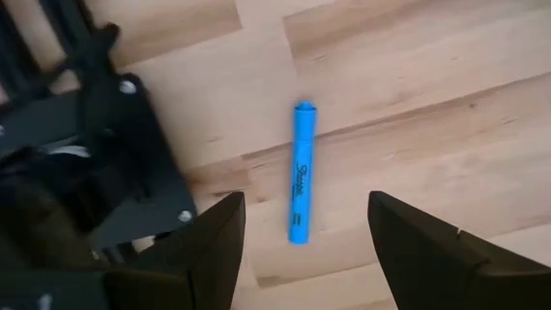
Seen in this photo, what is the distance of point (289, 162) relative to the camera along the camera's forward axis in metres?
0.269

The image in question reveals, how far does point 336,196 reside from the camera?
0.919ft

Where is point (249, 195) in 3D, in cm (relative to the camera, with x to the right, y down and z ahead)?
(-2.3, 3.6, 28.0)

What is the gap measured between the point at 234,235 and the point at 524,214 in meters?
0.316

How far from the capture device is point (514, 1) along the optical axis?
22.3 cm

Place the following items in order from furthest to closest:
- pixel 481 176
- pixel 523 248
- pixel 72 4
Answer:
pixel 523 248
pixel 481 176
pixel 72 4

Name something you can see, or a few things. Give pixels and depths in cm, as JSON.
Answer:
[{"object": "blue marker", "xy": [300, 173], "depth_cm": 25.5}]

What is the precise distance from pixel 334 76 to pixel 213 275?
0.666 feet

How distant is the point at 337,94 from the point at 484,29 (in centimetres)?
11.9

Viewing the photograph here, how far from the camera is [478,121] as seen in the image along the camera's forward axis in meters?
0.255

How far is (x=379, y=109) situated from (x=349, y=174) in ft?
0.199

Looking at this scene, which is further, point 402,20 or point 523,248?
point 523,248

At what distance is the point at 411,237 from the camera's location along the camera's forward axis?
78mm

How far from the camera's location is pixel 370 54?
0.779 feet

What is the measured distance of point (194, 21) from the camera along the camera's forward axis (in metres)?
0.230

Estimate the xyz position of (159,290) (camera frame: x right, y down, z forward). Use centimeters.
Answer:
(-1.7, 2.0, 4.6)

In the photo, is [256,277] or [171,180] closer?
[171,180]

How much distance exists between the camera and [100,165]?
22.4cm
